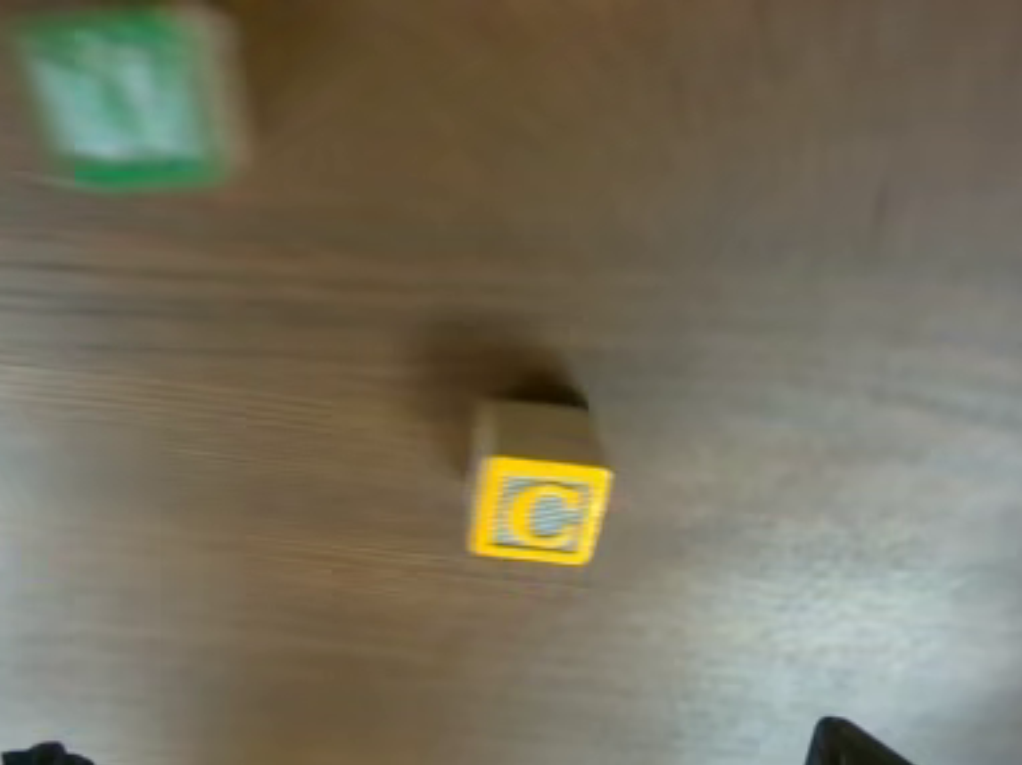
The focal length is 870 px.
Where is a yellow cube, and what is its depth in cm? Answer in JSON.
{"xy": [544, 477], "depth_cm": 19.3}
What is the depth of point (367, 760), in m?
0.303
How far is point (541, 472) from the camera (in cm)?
19.2
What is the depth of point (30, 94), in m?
0.183
